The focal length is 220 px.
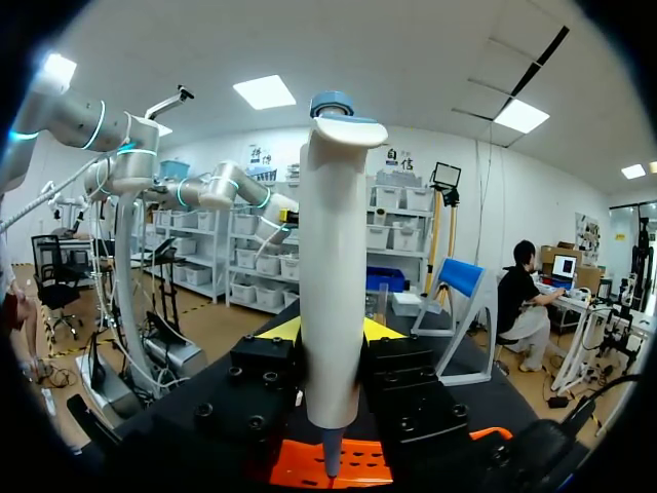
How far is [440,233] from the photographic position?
248.7 cm

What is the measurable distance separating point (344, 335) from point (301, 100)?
2.784 meters

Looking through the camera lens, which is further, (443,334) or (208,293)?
(208,293)

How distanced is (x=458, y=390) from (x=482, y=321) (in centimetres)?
287.3

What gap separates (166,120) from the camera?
2.304 meters

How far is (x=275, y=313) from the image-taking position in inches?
99.75

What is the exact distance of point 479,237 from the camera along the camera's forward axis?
2403mm

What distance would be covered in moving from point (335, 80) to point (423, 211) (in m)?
1.651

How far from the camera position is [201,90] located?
1790 mm

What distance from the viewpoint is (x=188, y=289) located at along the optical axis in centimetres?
285.5

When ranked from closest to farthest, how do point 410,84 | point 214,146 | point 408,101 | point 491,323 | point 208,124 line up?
point 491,323
point 410,84
point 408,101
point 208,124
point 214,146

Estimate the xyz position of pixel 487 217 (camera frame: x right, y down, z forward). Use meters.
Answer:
(2.092, -0.310, 2.391)

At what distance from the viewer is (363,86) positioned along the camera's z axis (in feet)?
6.098

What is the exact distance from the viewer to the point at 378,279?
208.2 centimetres

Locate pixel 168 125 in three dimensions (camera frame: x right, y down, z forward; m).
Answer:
(-2.772, -1.930, 2.485)

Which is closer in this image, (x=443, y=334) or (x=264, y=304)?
(x=443, y=334)

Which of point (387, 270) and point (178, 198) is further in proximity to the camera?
point (387, 270)

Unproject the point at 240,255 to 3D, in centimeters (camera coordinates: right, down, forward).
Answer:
(-115.0, 18.8, 253.3)

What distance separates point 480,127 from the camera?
207.5cm

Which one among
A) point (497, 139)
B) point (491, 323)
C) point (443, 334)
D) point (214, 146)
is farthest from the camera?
point (214, 146)

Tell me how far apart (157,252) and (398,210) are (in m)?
2.241

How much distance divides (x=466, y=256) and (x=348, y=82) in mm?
2511

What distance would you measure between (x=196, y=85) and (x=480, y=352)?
3.173 meters
